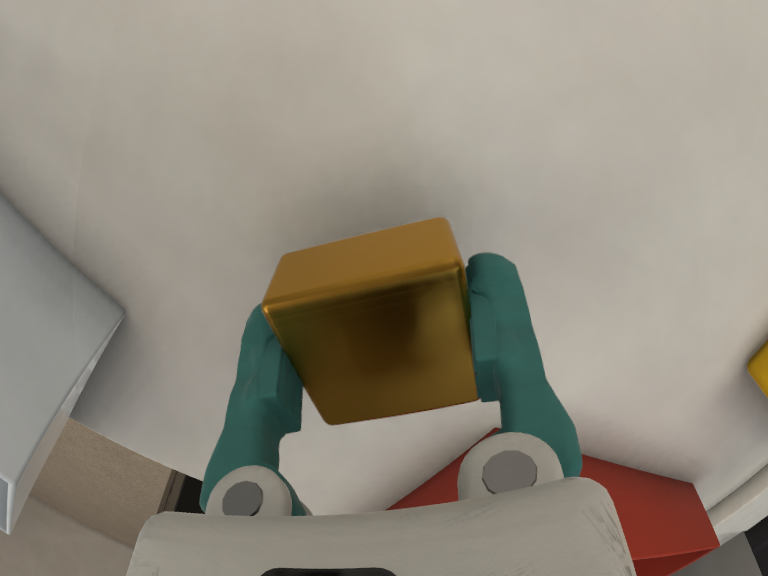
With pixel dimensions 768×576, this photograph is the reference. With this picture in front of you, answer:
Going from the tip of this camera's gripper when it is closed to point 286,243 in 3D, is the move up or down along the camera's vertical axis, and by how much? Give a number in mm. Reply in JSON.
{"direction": "up", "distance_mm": 24}

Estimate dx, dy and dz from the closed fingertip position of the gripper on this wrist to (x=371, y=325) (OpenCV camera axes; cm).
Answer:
(-0.2, 0.3, -2.5)

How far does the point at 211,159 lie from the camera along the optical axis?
137mm

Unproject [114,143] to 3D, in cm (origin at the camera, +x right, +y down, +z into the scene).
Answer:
(-11.2, -6.0, 13.0)

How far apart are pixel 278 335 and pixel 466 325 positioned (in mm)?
48

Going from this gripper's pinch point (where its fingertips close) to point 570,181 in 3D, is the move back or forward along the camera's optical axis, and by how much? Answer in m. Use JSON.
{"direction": "forward", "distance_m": 0.021}

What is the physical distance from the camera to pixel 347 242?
110 millimetres

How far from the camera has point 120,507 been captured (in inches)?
79.35

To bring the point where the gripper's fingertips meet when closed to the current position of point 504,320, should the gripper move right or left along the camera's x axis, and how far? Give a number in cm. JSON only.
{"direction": "right", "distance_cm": 3.0}

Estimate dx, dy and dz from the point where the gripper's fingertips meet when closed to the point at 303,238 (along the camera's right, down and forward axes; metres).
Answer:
(-0.032, -0.026, 0.034)

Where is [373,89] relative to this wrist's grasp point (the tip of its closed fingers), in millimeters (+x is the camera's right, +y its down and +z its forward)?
(-3, -75, 3)

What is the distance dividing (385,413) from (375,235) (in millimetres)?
54

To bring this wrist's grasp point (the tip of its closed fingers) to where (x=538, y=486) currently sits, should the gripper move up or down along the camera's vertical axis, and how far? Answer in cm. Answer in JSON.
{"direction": "down", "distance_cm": 1.9}

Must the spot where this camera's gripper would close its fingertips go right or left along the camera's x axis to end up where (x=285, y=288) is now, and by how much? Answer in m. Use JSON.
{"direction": "left", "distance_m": 0.024}

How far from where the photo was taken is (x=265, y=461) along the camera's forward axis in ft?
0.267

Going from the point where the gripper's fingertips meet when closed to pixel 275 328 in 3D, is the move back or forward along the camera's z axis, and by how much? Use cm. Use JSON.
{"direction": "back", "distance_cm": 2.4}

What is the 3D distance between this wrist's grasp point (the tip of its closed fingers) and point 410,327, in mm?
26

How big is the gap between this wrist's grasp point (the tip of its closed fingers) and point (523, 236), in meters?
0.074

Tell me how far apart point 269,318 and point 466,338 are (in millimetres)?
51

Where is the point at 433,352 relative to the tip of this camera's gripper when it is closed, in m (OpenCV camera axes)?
(0.014, 0.011, -0.020)
